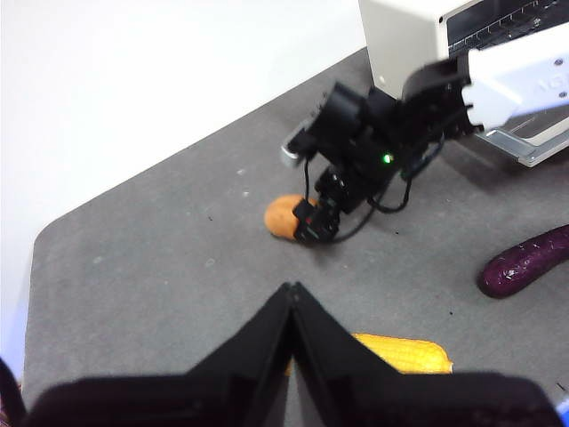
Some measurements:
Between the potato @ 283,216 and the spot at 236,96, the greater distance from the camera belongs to the spot at 236,96.
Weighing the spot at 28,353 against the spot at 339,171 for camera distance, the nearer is the spot at 339,171.
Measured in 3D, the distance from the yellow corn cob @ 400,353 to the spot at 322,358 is 34.9 centimetres.
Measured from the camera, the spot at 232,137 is 86.4 centimetres away.
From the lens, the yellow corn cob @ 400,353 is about 39.9 centimetres away.
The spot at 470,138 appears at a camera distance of 62.5 centimetres.
